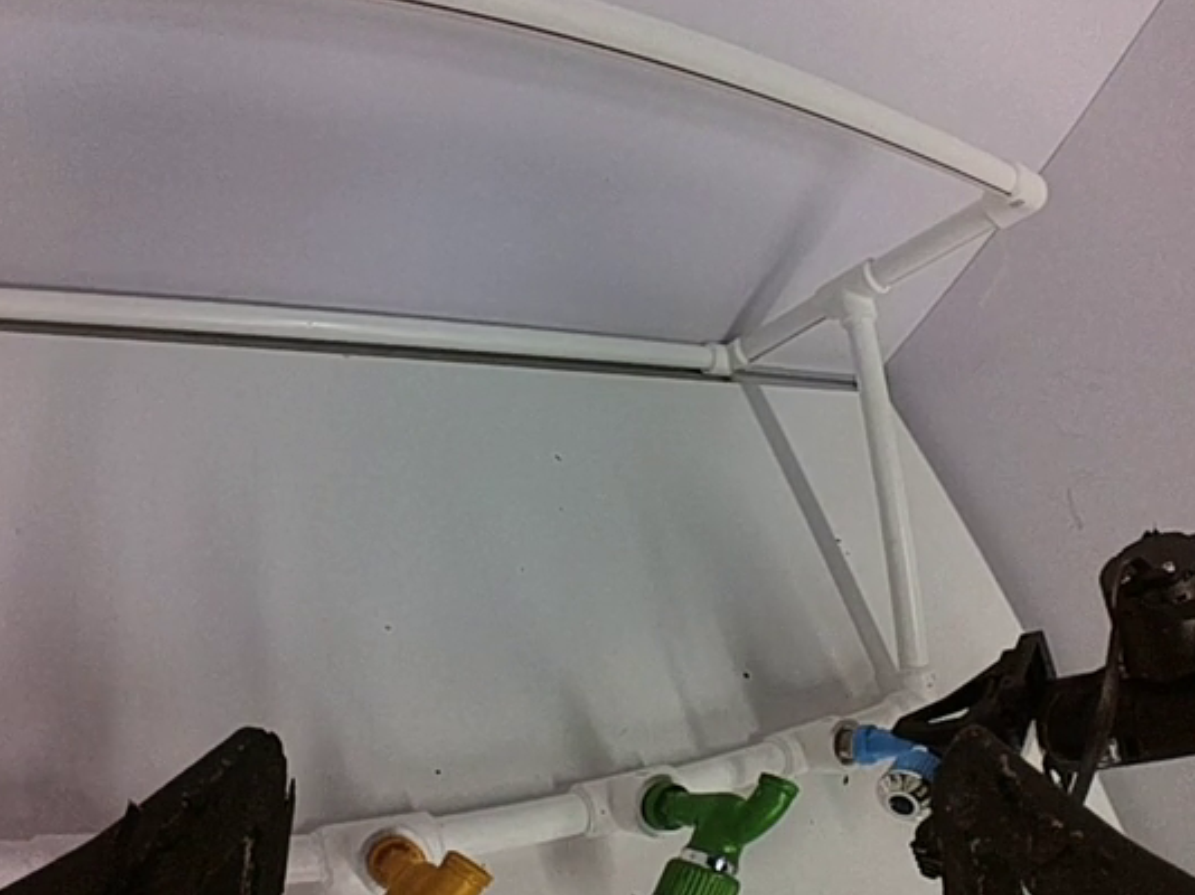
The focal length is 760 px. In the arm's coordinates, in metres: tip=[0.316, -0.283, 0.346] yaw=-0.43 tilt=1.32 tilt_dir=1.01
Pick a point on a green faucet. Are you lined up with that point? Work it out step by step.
Green faucet: at (717, 828)
Spot straight below the gripper: below the picture
Offset right in the picture ~ 0.159 m
Offset up in the picture ~ 0.065 m
Picture right, in the arm's axes = (cos(yaw), sin(yaw)) = (cos(-0.43), sin(-0.43)) = (0.909, -0.417)
Picture up, in the arm's axes = (-sin(yaw), cos(yaw)) = (0.417, 0.909)
Move = offset right * picture right + offset up * picture up = 0.159 * (0.909, -0.417) + 0.065 * (0.417, 0.909) = (0.172, -0.007) m
New position = tip + move = (0.316, -0.283) + (0.172, -0.007) = (0.488, -0.290) m
Length of the move = sqrt(0.172**2 + (-0.007)**2) = 0.172 m
Lined up (within 0.02 m)? 0.172 >= 0.02, so no
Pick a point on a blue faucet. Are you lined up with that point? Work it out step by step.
Blue faucet: at (896, 757)
Spot straight below the gripper: below the picture
Offset right in the picture ~ 0.298 m
Offset up in the picture ~ 0.120 m
Picture right, in the arm's axes = (cos(yaw), sin(yaw)) = (cos(-0.43), sin(-0.43)) = (0.909, -0.417)
Picture up, in the arm's axes = (-sin(yaw), cos(yaw)) = (0.417, 0.909)
Move = offset right * picture right + offset up * picture up = 0.298 * (0.909, -0.417) + 0.120 * (0.417, 0.909) = (0.321, -0.015) m
New position = tip + move = (0.316, -0.283) + (0.321, -0.015) = (0.637, -0.298) m
Length of the move = sqrt(0.321**2 + (-0.015)**2) = 0.321 m
Lined up (within 0.02 m)? 0.321 >= 0.02, so no
